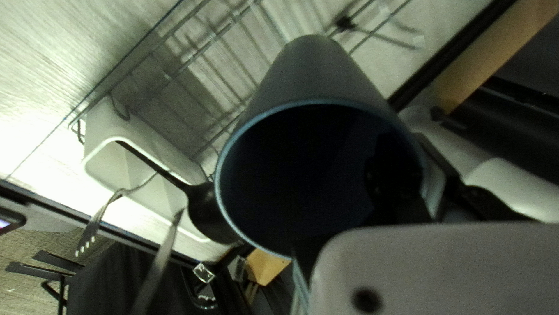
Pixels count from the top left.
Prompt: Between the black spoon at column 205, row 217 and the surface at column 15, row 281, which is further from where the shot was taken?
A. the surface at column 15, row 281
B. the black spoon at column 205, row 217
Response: A.

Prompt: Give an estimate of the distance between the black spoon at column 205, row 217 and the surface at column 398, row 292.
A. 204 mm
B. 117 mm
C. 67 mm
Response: A.

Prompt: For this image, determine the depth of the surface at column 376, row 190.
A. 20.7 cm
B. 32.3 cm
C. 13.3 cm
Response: C.

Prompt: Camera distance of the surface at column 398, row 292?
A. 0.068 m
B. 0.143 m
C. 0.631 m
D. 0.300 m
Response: A.

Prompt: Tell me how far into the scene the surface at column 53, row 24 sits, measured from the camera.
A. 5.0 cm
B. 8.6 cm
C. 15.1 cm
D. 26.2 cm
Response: D.

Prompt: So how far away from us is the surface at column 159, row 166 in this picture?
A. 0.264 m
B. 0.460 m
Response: A.

